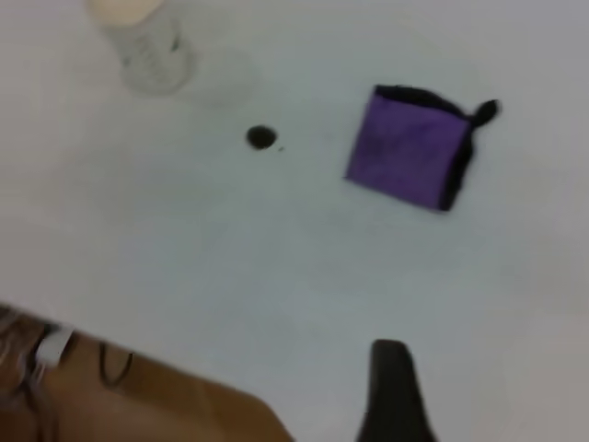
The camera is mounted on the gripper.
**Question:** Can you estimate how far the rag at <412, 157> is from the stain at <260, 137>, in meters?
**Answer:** 0.159 m

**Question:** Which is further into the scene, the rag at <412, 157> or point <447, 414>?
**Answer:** The rag at <412, 157>

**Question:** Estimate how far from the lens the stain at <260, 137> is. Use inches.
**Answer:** 23.4 in

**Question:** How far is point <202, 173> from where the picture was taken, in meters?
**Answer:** 0.581 m

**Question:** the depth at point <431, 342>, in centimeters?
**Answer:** 48.7 cm

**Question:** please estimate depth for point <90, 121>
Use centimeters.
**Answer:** 62.2 cm

